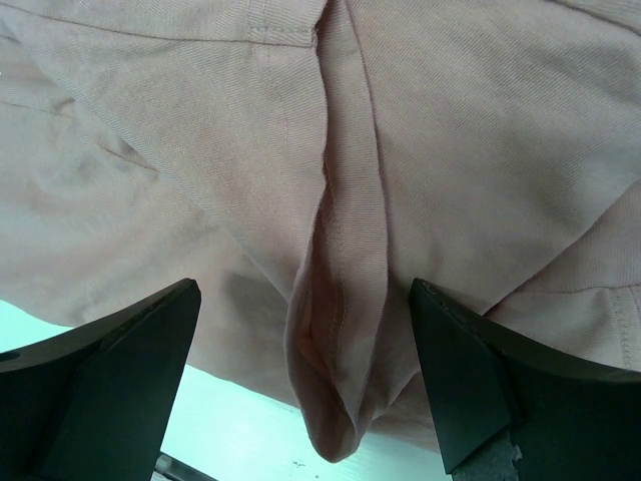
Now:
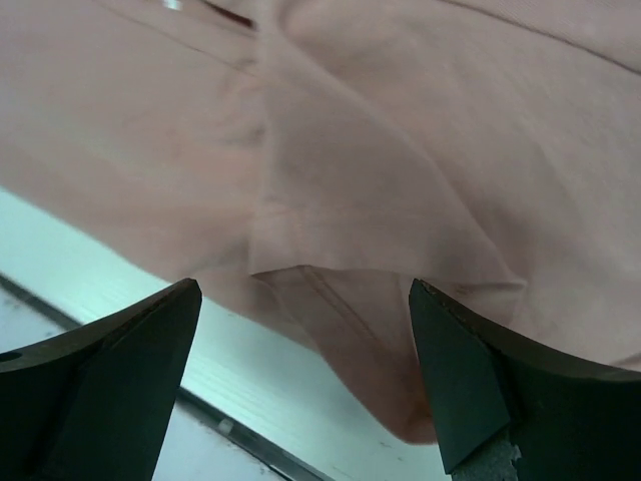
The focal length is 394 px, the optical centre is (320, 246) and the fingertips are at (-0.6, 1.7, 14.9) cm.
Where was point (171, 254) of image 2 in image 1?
[55, 299]
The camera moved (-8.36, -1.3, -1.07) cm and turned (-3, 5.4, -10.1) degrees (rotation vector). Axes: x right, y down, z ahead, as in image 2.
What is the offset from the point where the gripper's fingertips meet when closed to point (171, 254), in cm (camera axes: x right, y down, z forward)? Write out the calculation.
In image 1: (55, 299)
Lens distortion: small
Corrected for the turn = (55, 299) rotated by (3, -5.4, 10.1) degrees = (-6, 227)
Parallax in x = -6 - 171 = -177 px
Pixels from centre = -6 - 320 = -326 px
Depth = (focal length * move right - pixels from centre * move ahead) / parallax = (394 * (-8.36) - (-326) * (-1.07)) / (-177) = (-3293.84 - 348.82) / (-177) = -3642.66 / (-177) = 20.6 cm
Right of the camera = (x - centre x) * depth / focal length = (171 - 320) * 20.6 / 394 = -7.8 cm
Down from the camera = (y - centre y) * depth / focal length = (254 - 246) * 20.6 / 394 = 0.4 cm
From the fingertips = (right, down, depth) - fingertips = (-7.8, 0.4, 20.6) - (-0.6, 1.7, 14.9) = (-7.2, -1.3, 5.7) cm
Between the fingers? no
